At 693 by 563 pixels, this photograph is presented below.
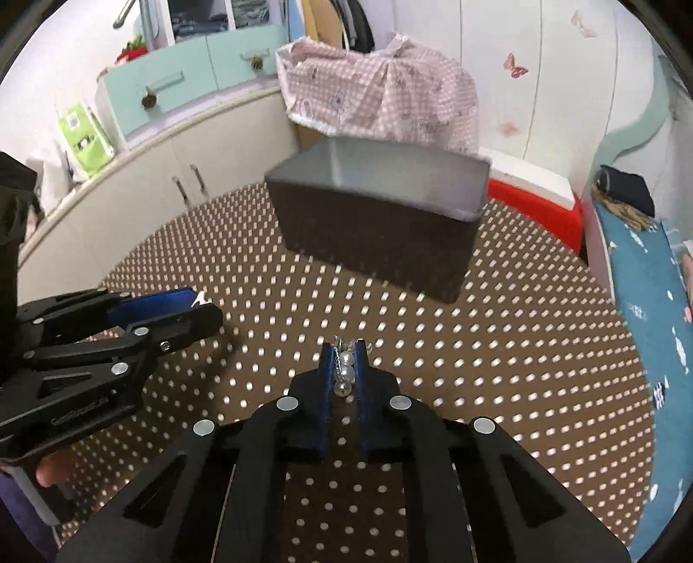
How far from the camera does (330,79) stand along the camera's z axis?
669 millimetres

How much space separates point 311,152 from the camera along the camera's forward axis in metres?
0.197

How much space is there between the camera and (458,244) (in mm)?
132

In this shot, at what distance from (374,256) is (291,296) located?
0.211 feet

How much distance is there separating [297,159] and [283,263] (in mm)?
84

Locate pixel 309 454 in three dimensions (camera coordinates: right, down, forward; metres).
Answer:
(-0.009, 0.047, 0.065)

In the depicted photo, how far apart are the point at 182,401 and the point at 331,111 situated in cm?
90.6

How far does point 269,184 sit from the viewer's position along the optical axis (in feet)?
0.568

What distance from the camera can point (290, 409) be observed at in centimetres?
7.6

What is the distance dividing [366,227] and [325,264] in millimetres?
57

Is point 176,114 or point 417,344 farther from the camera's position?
point 176,114

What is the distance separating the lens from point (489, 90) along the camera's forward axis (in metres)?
0.907

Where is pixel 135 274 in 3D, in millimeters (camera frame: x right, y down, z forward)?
(-228, -16, 233)

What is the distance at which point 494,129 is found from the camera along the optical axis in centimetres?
104.5

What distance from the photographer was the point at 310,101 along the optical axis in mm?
773

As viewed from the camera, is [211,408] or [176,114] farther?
[176,114]

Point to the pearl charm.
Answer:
[345,373]

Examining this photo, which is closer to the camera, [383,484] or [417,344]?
[383,484]
